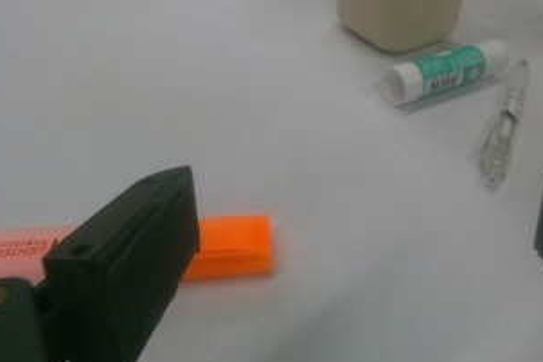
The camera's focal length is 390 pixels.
the glue stick at [428, 76] width (cm) ... 2.3
